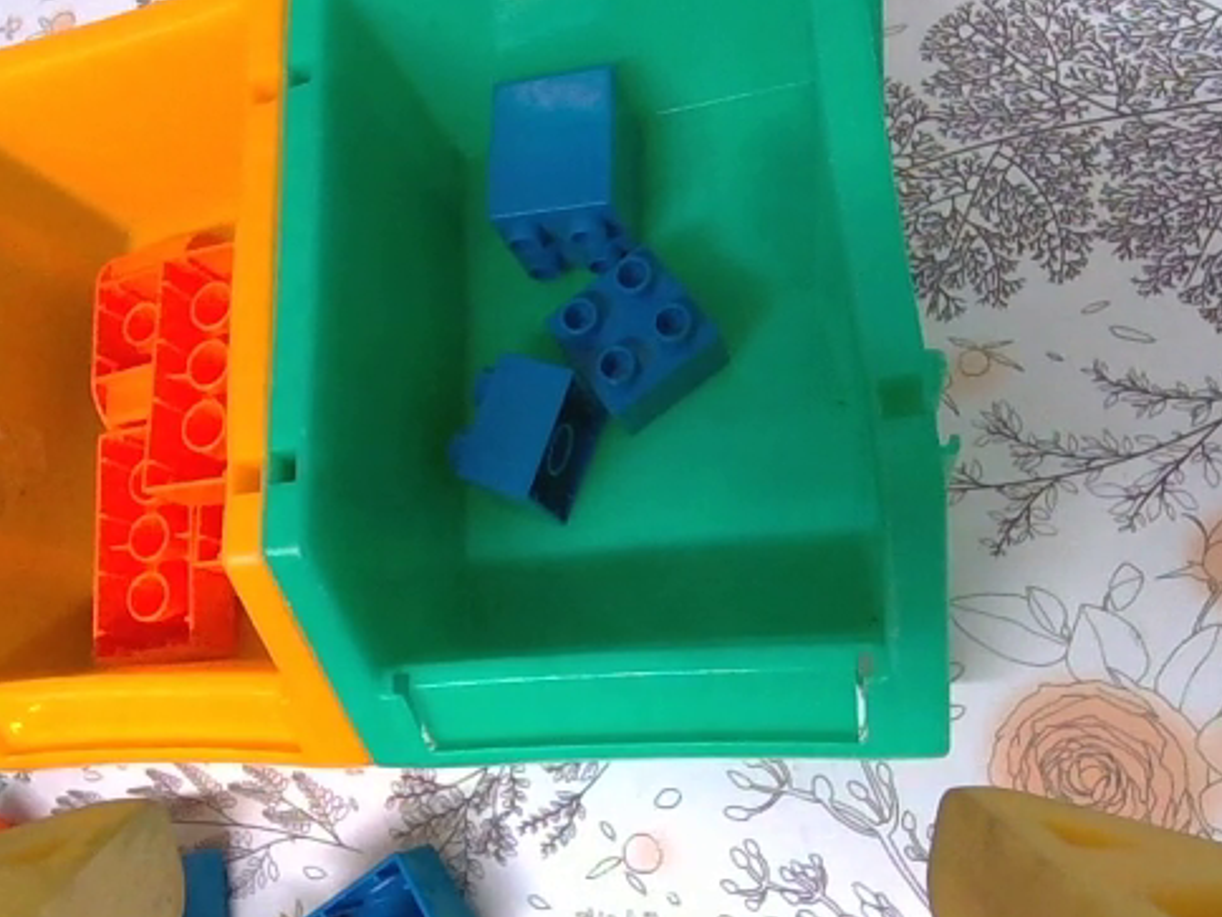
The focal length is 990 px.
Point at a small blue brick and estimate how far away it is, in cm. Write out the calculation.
Location: (526, 450)
Opposite edges: (504, 493), (557, 365)
Size in the image = sqrt((557 - 504)^2 + (493 - 365)^2) = 139 px
True size: about 3.2 cm
Depth = focal length * true size / size in the image = 990 * 3.2 / 139 = 22.8 cm
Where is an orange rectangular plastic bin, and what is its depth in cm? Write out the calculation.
Location: (71, 150)
Opposite edges: (24, 47), (98, 758)
Size in the image = sqrt((98 - 24)^2 + (758 - 47)^2) = 715 px
True size: about 17.9 cm
Depth = focal length * true size / size in the image = 990 * 17.9 / 715 = 24.8 cm
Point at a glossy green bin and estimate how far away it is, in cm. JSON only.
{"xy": [733, 597], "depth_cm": 23.1}
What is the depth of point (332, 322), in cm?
20.0
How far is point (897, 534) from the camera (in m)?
0.156
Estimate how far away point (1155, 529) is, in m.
0.208
